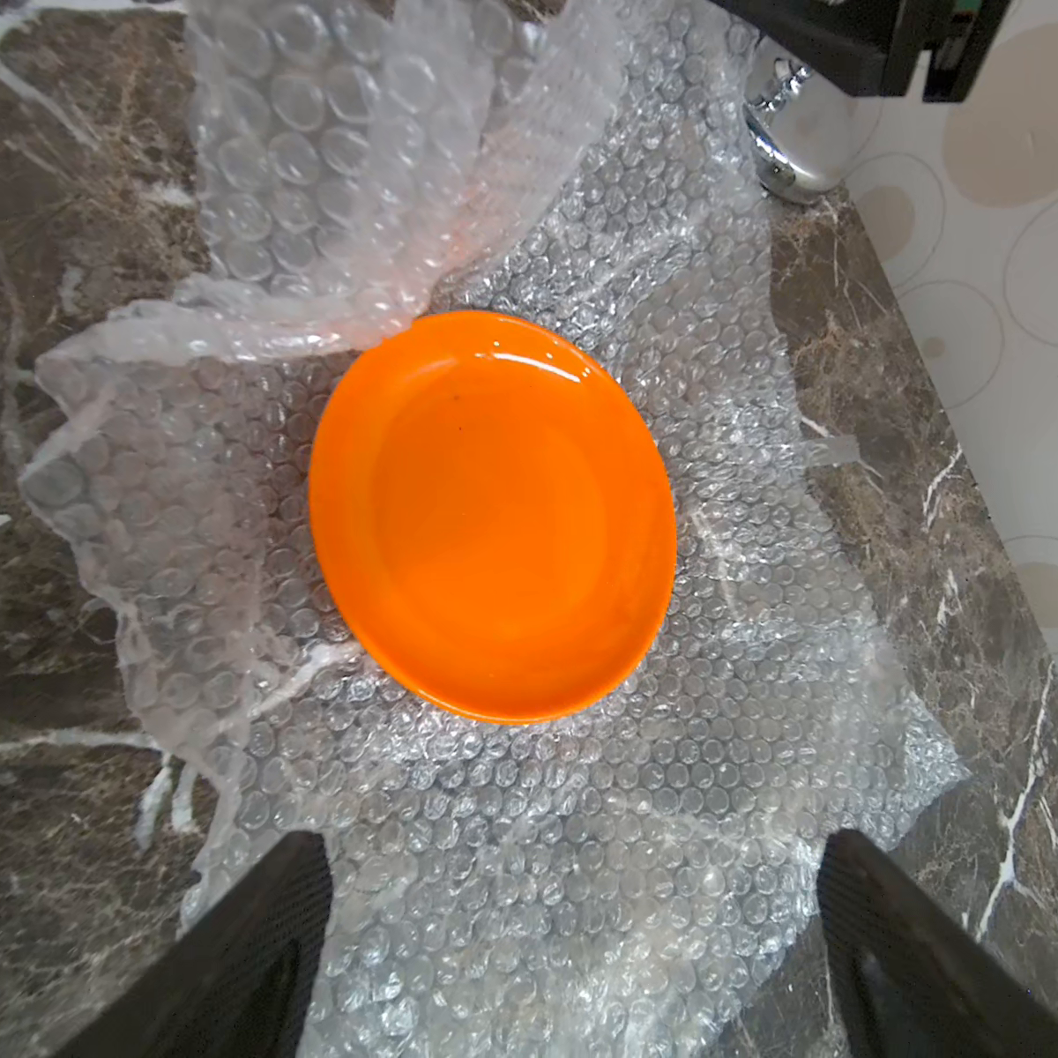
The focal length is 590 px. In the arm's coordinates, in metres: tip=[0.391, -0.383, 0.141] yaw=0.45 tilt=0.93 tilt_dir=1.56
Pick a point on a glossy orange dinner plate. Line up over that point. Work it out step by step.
Glossy orange dinner plate: pixel (491, 513)
Where the gripper would land: (377, 805)
Offset right in the image ≈ 0.033 m
Offset up in the image ≈ 0.101 m
Image right, in the arm's axes = (cos(yaw), sin(yaw)) = (cos(0.45), sin(0.45)) = (0.900, 0.435)
Image up, in the arm's axes = (-sin(yaw), cos(yaw)) = (-0.435, 0.900)
Move = offset right * image right + offset up * image up = 0.033 * (0.900, 0.435) + 0.101 * (-0.435, 0.900) = (-0.014, 0.105) m
New position = tip + move = (0.391, -0.383) + (-0.014, 0.105) = (0.377, -0.278) m
Distance to move = sqrt((-0.014)^2 + 0.105^2) = 0.106 m
Lined up before the move (within 0.02 m)? 0.106 >= 0.02, so no
